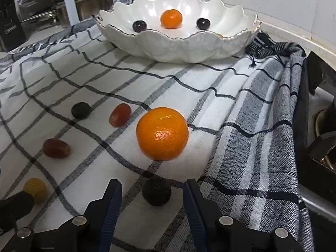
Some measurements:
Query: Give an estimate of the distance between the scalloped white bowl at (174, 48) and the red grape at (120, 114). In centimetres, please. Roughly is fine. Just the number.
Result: 10
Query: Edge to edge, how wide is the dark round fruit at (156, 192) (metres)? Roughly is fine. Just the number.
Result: 0.02
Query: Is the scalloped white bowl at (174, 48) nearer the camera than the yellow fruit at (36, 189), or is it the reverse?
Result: yellow fruit
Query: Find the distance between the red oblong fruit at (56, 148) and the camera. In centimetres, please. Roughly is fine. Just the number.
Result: 17
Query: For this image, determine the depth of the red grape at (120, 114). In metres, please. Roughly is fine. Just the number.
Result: 0.19
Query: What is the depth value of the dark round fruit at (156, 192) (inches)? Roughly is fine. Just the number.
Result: 5
